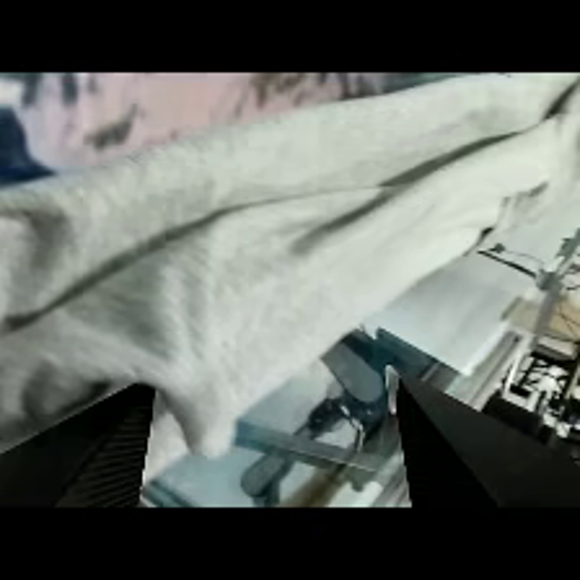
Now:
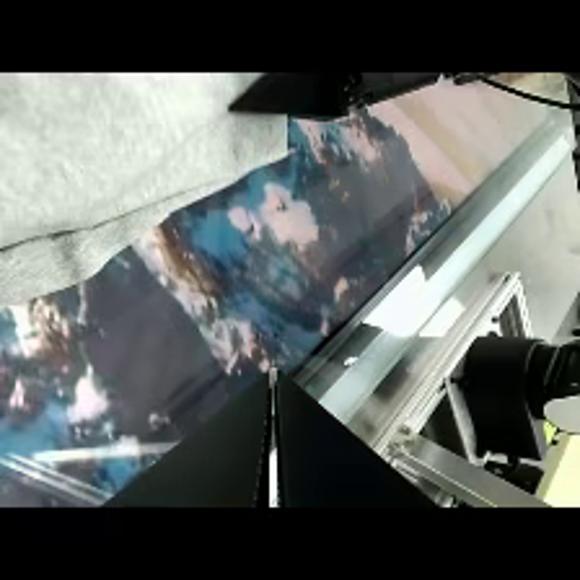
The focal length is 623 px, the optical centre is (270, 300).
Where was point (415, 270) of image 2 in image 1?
[476, 333]
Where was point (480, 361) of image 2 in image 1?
[489, 421]
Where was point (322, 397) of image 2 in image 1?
[394, 452]
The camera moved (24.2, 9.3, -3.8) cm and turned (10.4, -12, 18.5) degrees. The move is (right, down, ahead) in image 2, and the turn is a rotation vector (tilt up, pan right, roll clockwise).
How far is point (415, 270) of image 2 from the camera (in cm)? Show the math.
Match in image 1: (476, 333)
Lens distortion: small
Corrected for the turn = (476, 333) rotated by (-10.4, 12, -18.5) degrees = (656, 357)
Disparity in x = 656 − 415 = 241 px
Pixels from centre = 656 − 270 = 386 px
Depth = (focal length × move right − pixels from centre × move ahead) ÷ disparity = (623 × 24.2 − 386 × (-3.8)) ÷ 241 = (15076.6 − (-1466.8)) ÷ 241 = 16543.4 ÷ 241 = 68.6 cm
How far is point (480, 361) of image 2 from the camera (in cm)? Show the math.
Match in image 1: (489, 421)
Lens distortion: small
Corrected for the turn = (489, 421) rotated by (-10.4, 12, -18.5) degrees = (715, 450)
Disparity in x = 715 − 480 = 235 px
Pixels from centre = 715 − 270 = 445 px
Depth = (focal length × move right − pixels from centre × move ahead) ÷ disparity = (623 × 24.2 − 445 × (-3.8)) ÷ 235 = (15076.6 − (-1691)) ÷ 235 = 16767.6 ÷ 235 = 71.4 cm
